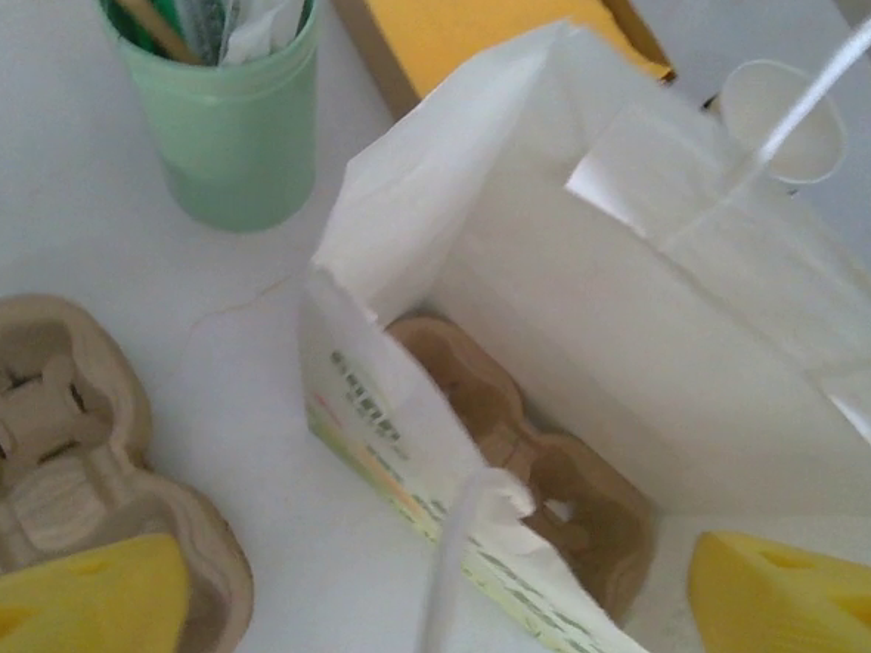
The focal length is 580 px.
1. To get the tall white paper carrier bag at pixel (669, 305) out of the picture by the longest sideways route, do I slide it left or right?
Left.
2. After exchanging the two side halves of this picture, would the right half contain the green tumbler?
Yes.
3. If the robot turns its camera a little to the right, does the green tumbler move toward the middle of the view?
No.
